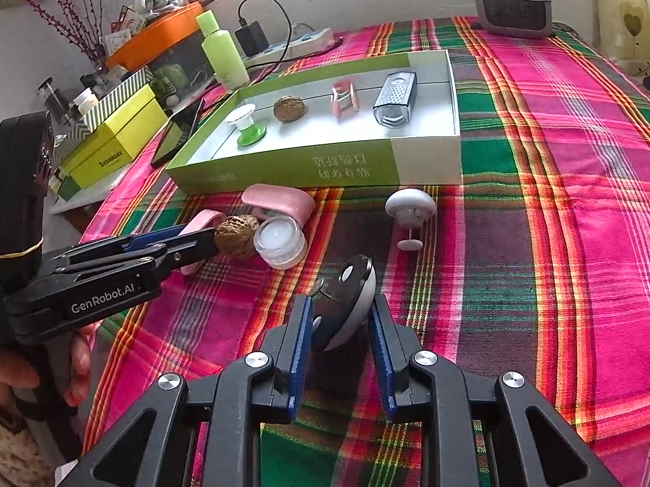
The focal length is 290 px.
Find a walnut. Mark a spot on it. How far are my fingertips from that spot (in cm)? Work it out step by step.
Where the fingertips would meet: pixel (339, 311), depth ≈ 12.9 cm
Walnut: pixel (235, 234), depth ≈ 15.9 cm
Forward = object depth - fingertip depth = 15.9 - 12.9 = 3.0 cm
Right of the fingertips ≈ -5.9 cm
Down from the fingertips ≈ -3.4 cm
Straight-line distance = sqrt(forward^2 + right^2 + down^2) = sqrt(3.0^2 + (-5.9)^2 + (-3.4)^2) = 7.4 cm
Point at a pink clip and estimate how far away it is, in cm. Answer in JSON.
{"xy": [342, 91], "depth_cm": 25.1}
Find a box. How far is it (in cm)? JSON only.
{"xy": [321, 148], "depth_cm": 16.7}
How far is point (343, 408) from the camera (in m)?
0.107
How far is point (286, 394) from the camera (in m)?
0.070
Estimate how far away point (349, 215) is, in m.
0.174
